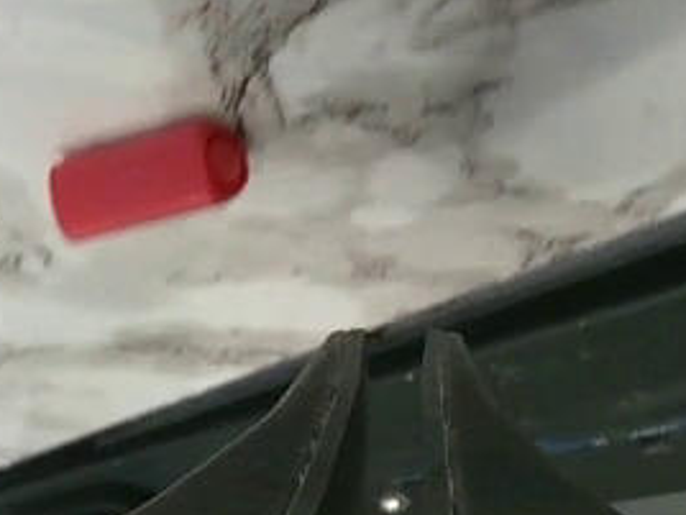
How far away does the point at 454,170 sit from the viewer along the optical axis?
15.3cm

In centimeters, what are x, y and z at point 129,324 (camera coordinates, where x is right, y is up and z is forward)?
(-4.6, -1.4, 22.6)

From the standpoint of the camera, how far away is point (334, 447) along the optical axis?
10.1cm

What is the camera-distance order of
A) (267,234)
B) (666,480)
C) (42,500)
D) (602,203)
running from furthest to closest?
(42,500) → (666,480) → (267,234) → (602,203)

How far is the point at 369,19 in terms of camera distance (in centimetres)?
12.2

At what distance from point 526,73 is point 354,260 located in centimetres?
6.6

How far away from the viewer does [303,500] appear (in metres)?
0.088

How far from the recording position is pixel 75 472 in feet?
1.234

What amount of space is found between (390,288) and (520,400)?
73mm

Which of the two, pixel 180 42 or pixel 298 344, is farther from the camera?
pixel 298 344

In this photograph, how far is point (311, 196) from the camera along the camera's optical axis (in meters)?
0.165

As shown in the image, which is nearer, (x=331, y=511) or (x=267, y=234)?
(x=331, y=511)

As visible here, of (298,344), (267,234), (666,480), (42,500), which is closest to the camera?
(267,234)

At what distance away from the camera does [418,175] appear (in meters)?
0.156

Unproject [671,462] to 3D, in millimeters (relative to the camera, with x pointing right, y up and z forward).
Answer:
(96, -60, 286)

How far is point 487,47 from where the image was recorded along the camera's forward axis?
4.92 inches

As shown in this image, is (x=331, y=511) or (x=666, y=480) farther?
(x=666, y=480)

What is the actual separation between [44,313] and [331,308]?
6.5 centimetres

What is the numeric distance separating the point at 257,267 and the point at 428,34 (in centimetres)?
7.9

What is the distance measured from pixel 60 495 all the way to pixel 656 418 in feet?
0.806

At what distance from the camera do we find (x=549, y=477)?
3.52 inches

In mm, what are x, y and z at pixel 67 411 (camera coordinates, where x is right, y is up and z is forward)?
(-78, -44, 296)

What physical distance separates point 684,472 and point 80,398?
175mm
